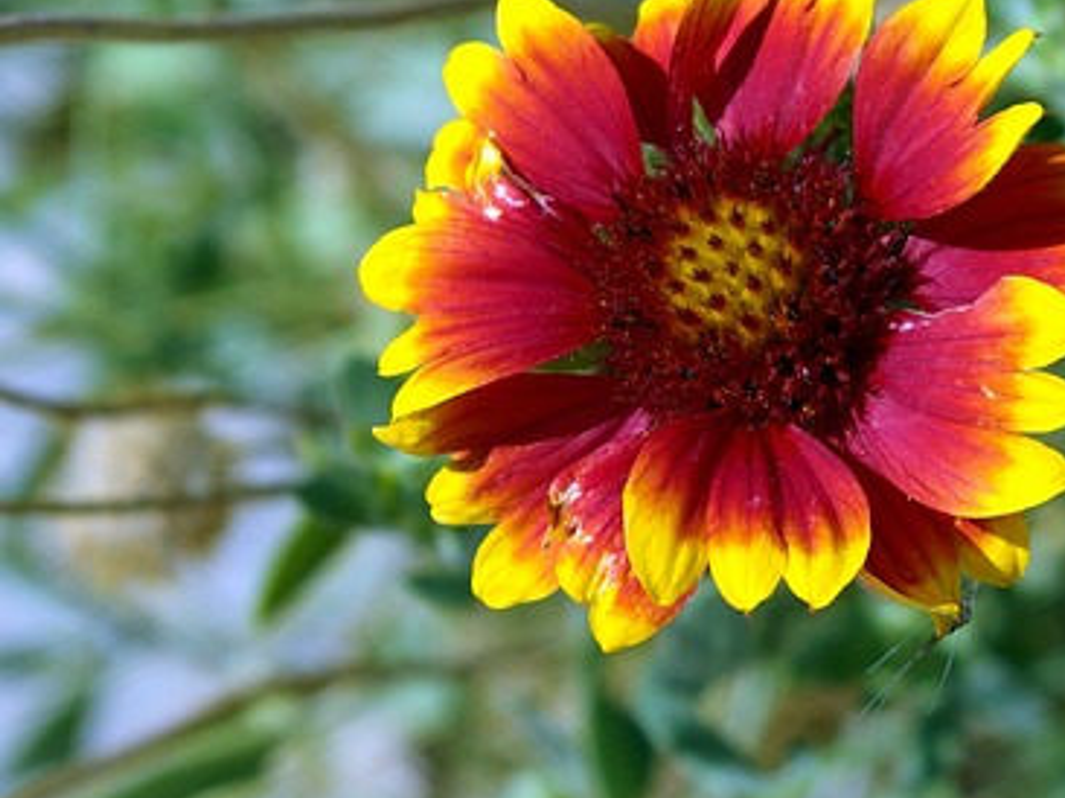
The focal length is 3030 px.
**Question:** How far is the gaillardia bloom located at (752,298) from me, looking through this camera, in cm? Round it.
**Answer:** The depth is 23 centimeters.

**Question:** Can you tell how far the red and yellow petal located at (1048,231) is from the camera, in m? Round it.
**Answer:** Estimated at 0.22 meters.

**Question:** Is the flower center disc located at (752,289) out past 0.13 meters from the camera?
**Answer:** Yes

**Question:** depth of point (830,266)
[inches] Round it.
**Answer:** It's about 9 inches away.

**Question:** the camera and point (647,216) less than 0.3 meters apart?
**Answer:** Yes

